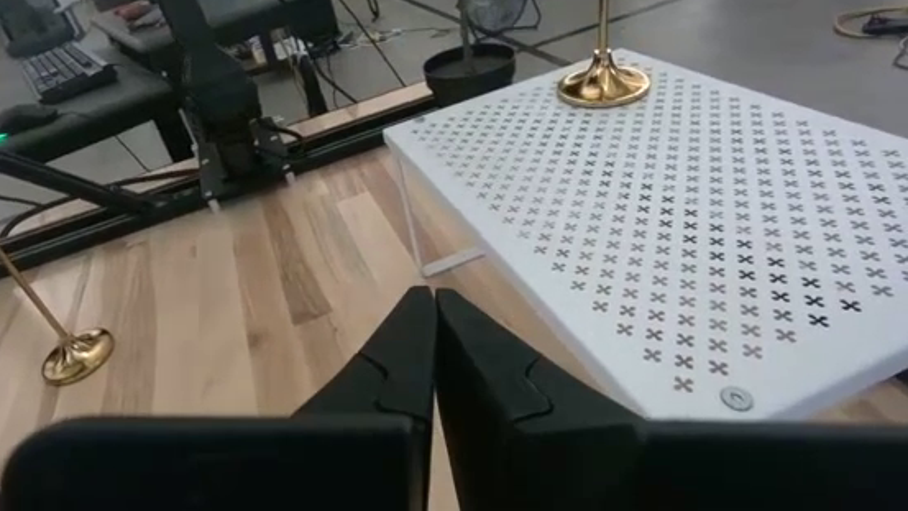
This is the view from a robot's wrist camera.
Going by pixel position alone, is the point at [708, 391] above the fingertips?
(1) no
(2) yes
(1)

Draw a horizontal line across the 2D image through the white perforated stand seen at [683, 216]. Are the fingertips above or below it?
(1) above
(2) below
(2)

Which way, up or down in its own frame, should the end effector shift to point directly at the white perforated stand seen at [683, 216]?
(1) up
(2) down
(2)

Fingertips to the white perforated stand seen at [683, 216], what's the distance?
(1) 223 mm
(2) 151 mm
(1)

